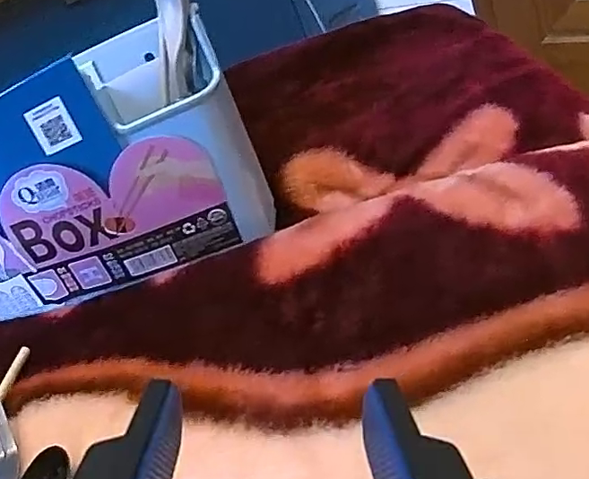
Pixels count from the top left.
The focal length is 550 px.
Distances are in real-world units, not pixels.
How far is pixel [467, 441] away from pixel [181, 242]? 173 mm
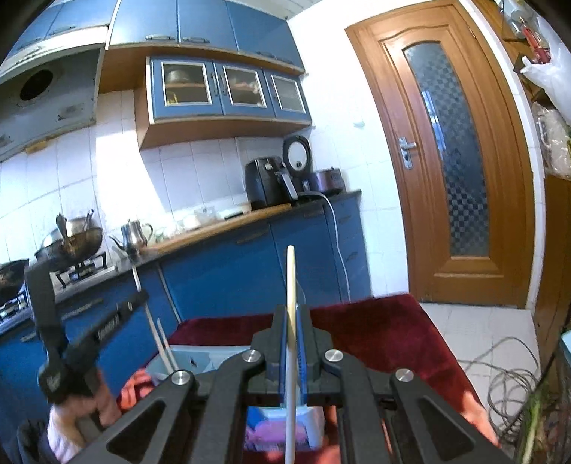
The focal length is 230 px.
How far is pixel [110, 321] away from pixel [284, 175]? 1104 mm
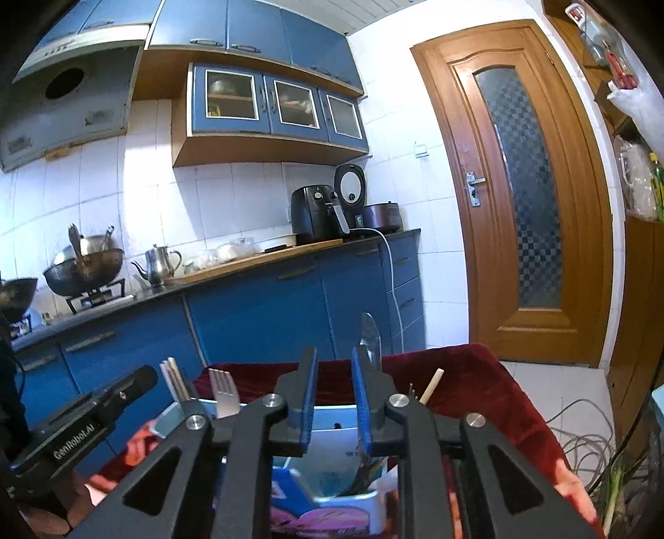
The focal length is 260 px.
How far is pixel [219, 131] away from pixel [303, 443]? 1060 mm
